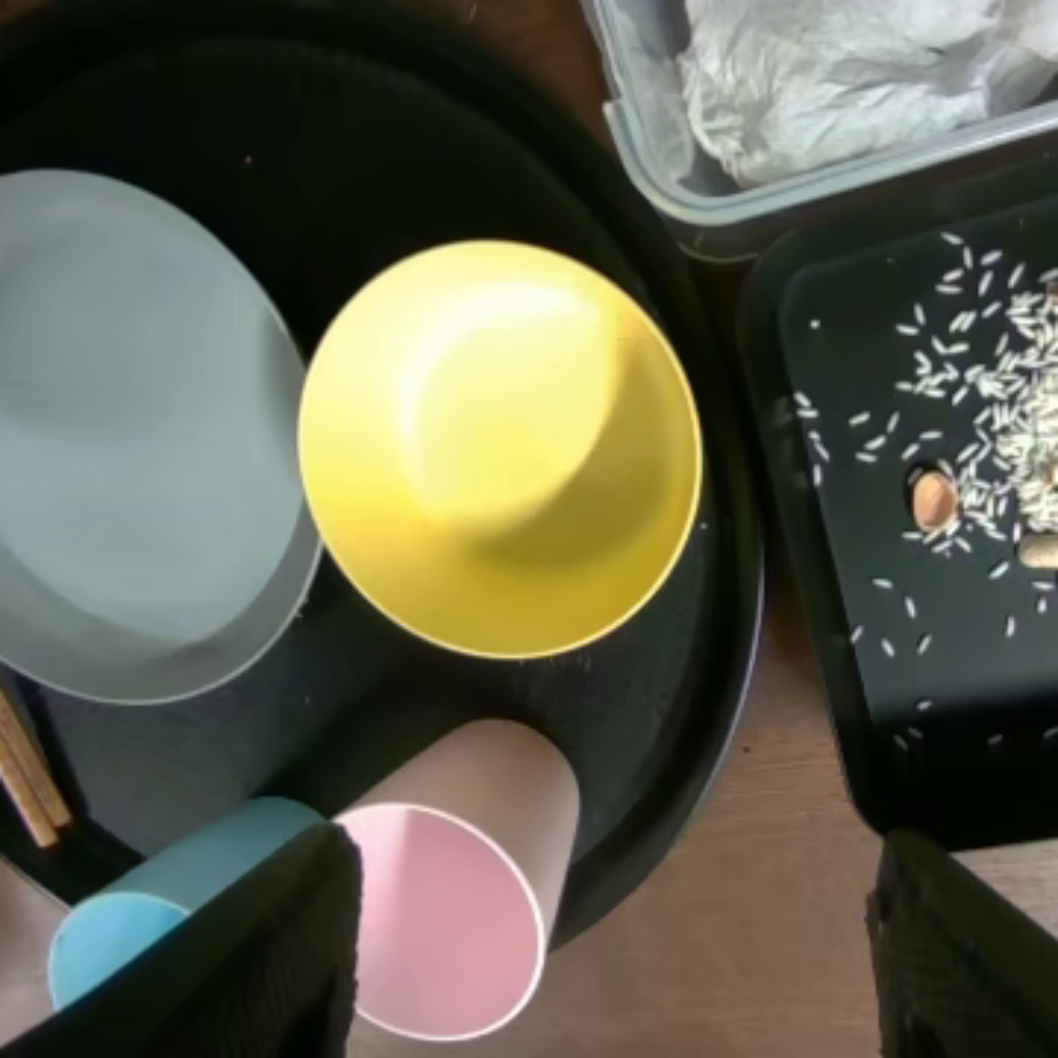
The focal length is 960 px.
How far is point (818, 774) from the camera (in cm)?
32.9
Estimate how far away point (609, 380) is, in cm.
30.4
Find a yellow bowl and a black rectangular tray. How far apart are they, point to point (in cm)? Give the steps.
Yellow bowl: pixel (495, 415), depth ~ 31.2 cm
Black rectangular tray: pixel (991, 762), depth ~ 31.1 cm
Offset across the image ~ 19.8 cm
Depth offset = 31.2 - 31.1 = 0.1 cm
Straight-line distance = sqrt(offset across the image**2 + depth offset**2) = sqrt(19.8**2 + 0.1**2) = 19.8 cm
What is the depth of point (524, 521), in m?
0.322
